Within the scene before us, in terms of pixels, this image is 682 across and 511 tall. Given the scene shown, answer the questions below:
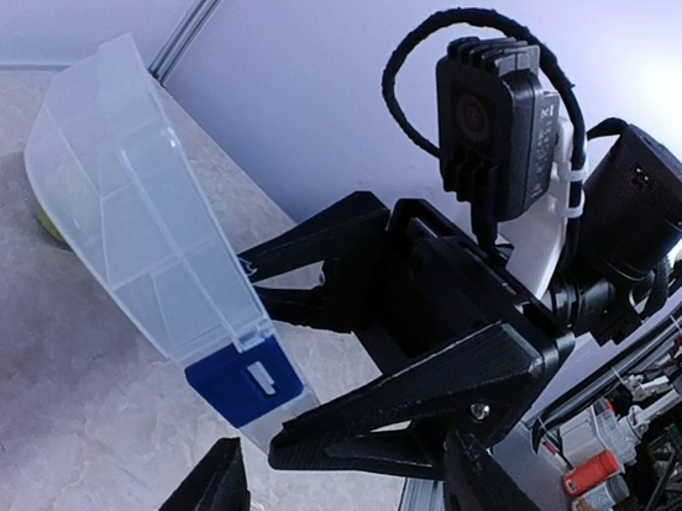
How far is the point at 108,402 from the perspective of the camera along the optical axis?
0.281 m

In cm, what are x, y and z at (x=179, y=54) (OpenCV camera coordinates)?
(-31.2, -38.6, 74.4)

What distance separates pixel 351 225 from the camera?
181mm

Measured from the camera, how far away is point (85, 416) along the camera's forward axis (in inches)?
10.24

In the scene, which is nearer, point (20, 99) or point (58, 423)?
point (58, 423)

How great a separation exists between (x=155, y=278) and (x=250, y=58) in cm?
75.2

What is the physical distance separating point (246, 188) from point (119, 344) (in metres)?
0.383

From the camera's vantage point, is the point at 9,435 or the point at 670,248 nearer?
the point at 670,248

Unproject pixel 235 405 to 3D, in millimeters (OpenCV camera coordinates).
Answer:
(-24, 34, 92)

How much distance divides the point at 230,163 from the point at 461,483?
66.5 cm

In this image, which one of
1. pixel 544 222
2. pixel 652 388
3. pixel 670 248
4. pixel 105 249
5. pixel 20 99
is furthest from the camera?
pixel 652 388

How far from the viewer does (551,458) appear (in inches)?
29.48

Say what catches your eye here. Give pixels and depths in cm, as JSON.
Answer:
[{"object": "organiser box", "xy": [129, 215], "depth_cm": 6.1}]

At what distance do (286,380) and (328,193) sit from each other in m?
0.673

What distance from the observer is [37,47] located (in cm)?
46.1

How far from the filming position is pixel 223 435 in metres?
0.336

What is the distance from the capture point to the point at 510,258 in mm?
160

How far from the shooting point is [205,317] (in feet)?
0.252
